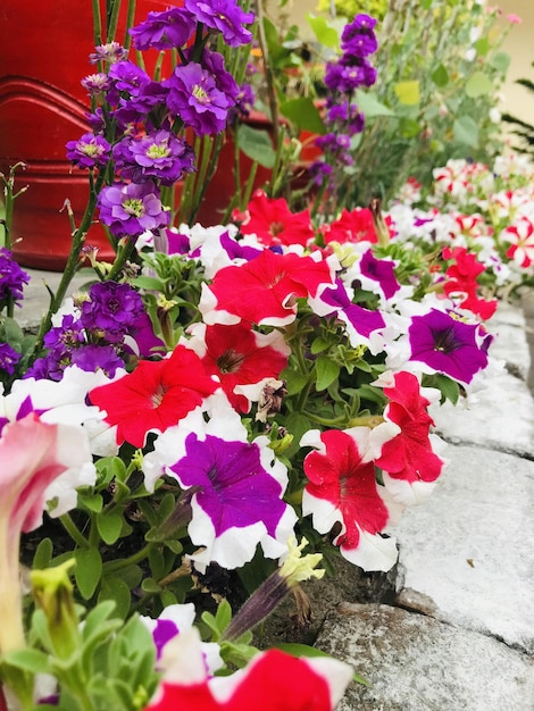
Next: pixel (360,501) or the purple flower cluster at pixel (345,90), which is closer to the camera?
It's pixel (360,501).
which one closer to camera, the green leaf at pixel (88,570) or the purple flower at pixel (153,157)?
Looks like the green leaf.
How far apart are the green leaf at pixel (88,570) and the purple flower at pixel (153,157) in real space, point to point?
Approximately 219 millimeters.
